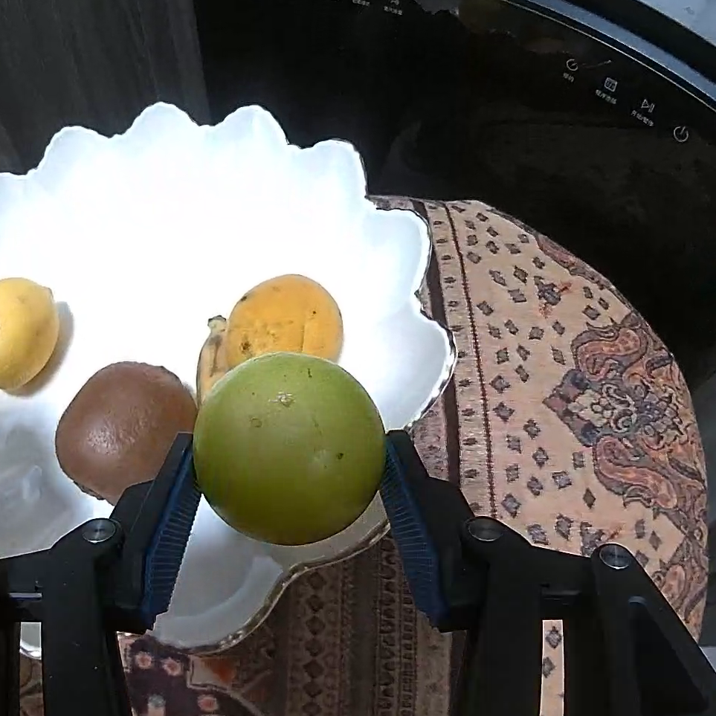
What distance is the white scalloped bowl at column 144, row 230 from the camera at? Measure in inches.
About 10.4 in.
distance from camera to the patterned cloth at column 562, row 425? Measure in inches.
The camera is 8.2 in from the patterned cloth at column 562, row 425.
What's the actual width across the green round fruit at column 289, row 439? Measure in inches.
Probably around 1.7 in.
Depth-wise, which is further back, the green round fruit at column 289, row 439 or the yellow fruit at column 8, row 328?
The yellow fruit is more distant.
